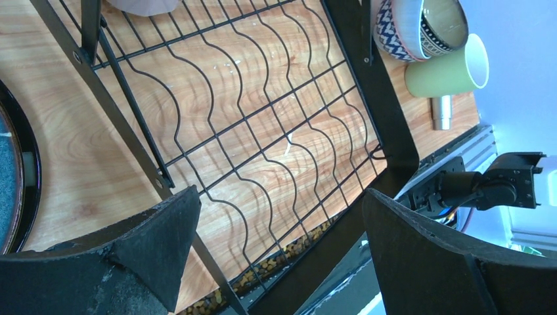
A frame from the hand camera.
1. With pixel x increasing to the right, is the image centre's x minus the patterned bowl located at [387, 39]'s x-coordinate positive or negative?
Negative.
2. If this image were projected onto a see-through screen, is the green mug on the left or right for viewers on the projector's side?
Right.
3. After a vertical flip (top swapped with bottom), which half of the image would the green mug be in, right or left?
Right.
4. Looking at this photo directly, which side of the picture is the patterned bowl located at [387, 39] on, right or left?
Right.
